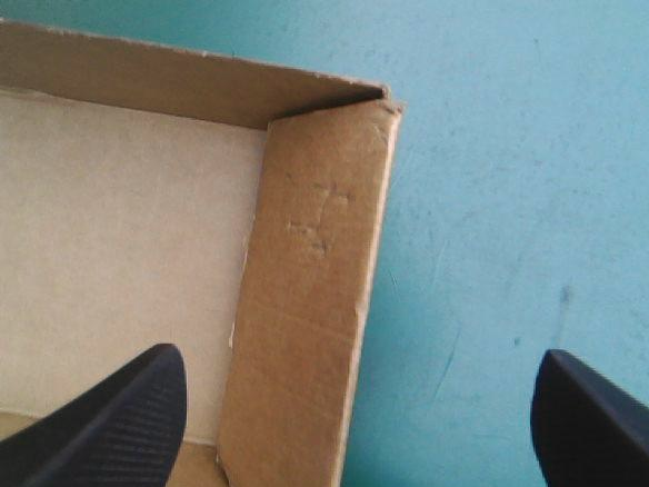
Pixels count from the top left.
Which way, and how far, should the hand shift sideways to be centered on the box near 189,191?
About 92 millimeters left.

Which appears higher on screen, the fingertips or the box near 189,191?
In the picture, the box near 189,191 appears higher than the fingertips.

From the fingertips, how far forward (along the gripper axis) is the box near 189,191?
Estimated 189 millimeters.

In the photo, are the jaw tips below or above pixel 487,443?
The jaw tips appear above pixel 487,443 in the photo.

